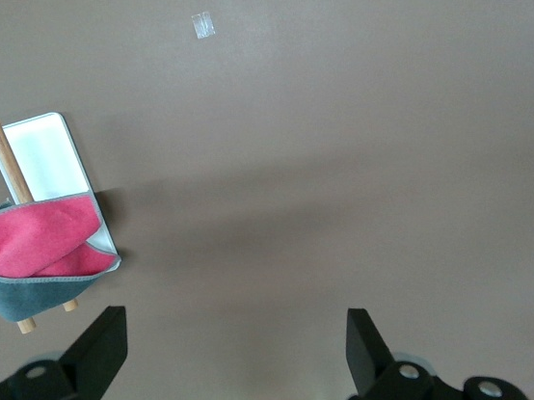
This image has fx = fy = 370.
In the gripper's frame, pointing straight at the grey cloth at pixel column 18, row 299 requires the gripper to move down.
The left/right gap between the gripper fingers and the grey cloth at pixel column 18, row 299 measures 0.264 meters to the left.
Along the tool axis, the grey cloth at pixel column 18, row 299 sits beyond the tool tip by 0.244 meters.
